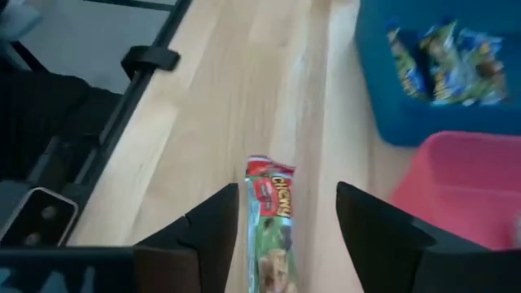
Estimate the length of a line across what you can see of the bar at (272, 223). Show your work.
Physical size ≈ 3.2 cm
Edge pixels: (247, 224), (292, 223)
Apparent size = √((292 - 247)² + (224 - 223)²) = 45 px
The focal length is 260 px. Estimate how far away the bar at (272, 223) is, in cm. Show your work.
Distance = focal length × physical size / apparent size = 260 × 3.2 / 45 = 18.5 cm
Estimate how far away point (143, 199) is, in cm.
21.7
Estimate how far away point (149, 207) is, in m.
0.214
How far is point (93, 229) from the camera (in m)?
0.204
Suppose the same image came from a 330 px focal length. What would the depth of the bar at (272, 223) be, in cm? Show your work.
Distance = focal length × physical size / apparent size = 330 × 3.2 / 45 = 23.5 cm
